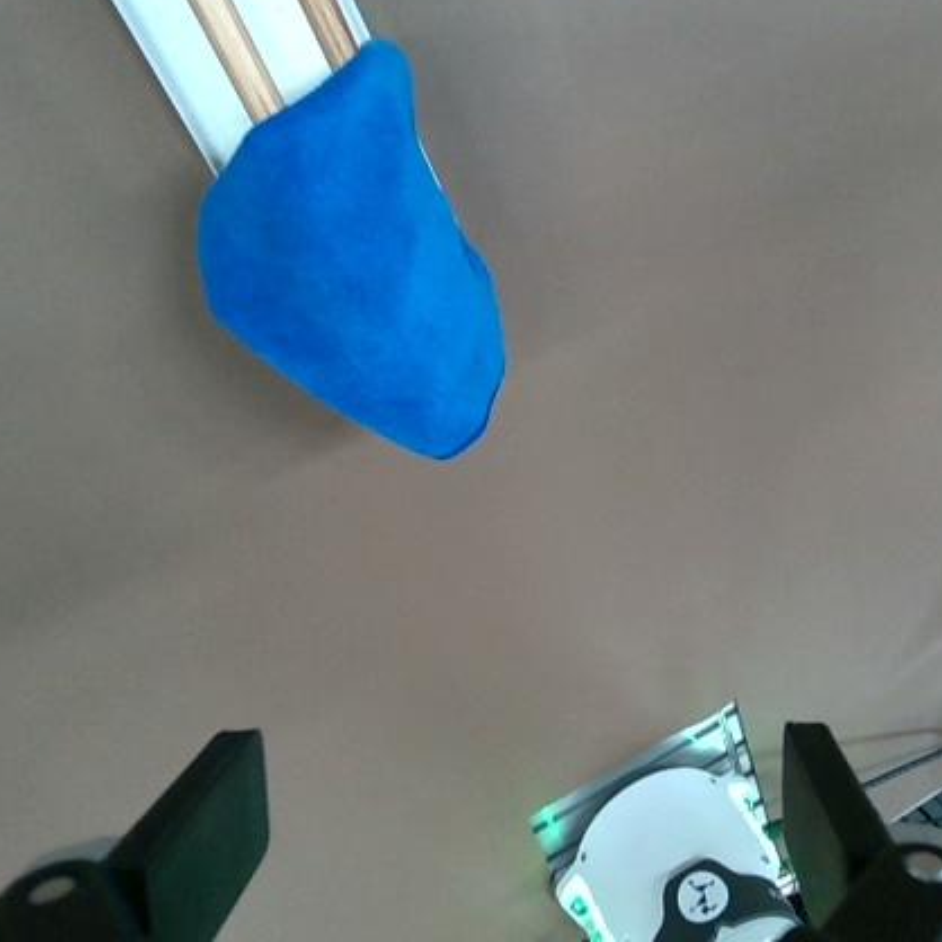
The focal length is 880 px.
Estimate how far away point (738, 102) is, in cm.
56.2
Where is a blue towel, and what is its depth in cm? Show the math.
Pixel: (339, 264)
Opposite edges: (280, 114), (412, 449)
Span in pixels = √((412 − 280)² + (449 − 114)²) = 360 px
True span ≈ 15.4 cm
Depth = focal length × true span ÷ span in pixels = 880 × 15.4 ÷ 360 = 37.6 cm
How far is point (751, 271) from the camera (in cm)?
60.7
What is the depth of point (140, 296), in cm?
46.5
